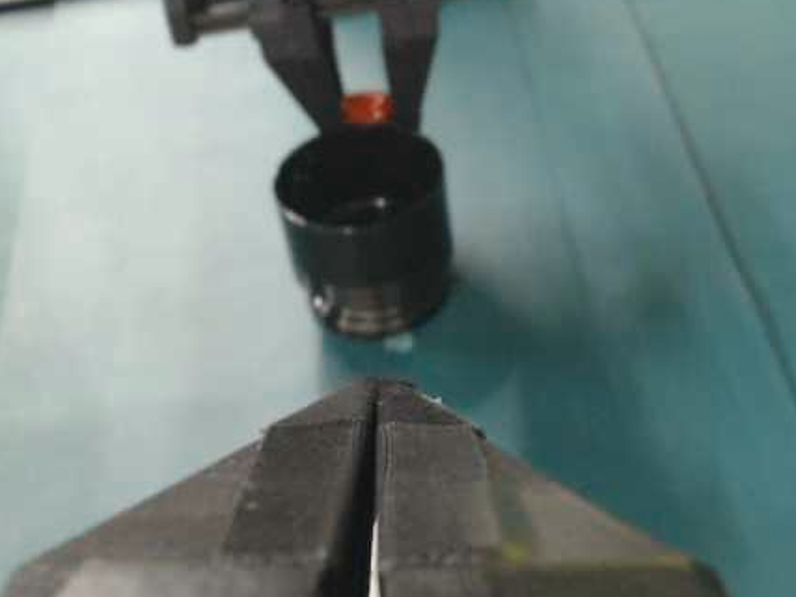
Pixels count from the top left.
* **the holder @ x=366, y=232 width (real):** 7 cm.
